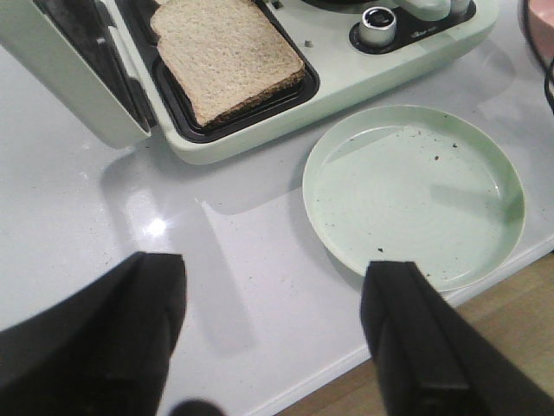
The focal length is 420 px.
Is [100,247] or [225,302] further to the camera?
[100,247]

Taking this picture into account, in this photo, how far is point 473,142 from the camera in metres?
0.396

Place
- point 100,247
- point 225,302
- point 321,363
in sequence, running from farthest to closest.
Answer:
point 100,247, point 225,302, point 321,363

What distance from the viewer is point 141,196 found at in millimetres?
401

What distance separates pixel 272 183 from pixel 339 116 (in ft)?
0.336

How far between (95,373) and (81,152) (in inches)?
15.87

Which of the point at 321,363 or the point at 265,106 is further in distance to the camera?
the point at 265,106

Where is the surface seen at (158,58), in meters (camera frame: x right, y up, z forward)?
(-0.113, 0.123, 0.405)

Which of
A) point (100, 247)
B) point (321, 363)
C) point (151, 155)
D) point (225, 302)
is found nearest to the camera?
point (321, 363)

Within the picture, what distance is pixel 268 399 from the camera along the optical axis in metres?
0.309

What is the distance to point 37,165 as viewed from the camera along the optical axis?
0.427 m

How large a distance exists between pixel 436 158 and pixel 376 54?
111 mm

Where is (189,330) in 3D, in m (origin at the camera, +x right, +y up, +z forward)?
(-0.070, -0.112, 0.336)

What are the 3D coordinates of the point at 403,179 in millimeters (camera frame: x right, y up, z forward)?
(115, 8, 389)

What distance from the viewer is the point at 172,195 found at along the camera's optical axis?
400 mm

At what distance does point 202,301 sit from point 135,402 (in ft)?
0.924

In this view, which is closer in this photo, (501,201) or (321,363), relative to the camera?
(321,363)

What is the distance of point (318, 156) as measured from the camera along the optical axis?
39.8cm

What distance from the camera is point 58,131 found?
448 millimetres

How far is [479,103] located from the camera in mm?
428

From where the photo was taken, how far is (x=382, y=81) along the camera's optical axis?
1.315 ft

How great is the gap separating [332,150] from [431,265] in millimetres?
137

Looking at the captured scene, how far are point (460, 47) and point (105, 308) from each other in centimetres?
42.6
